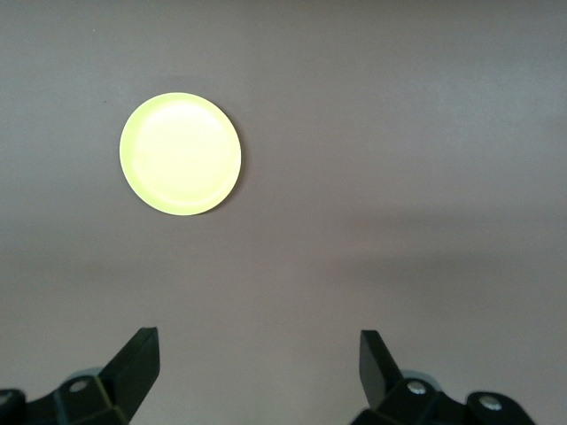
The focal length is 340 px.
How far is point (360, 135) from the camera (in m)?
0.531
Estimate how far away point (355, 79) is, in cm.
51.7
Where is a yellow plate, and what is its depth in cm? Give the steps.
Location: (180, 145)
Edge pixels: (180, 93), (180, 214)
Apparent span = 214 - 93 = 121 px
Actual span ≈ 18.4 cm
Distance from the camera = focal length × actual span / apparent span = 340 × 18.4 / 121 = 51.7 cm
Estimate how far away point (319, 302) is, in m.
0.575
